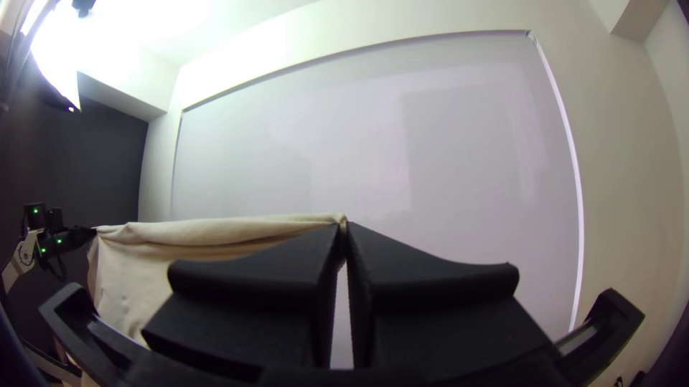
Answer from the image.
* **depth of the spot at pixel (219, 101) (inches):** 43
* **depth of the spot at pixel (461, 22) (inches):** 31
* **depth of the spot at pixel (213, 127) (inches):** 42
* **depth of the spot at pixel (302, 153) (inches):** 34
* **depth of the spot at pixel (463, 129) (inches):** 28
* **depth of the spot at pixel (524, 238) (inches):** 23
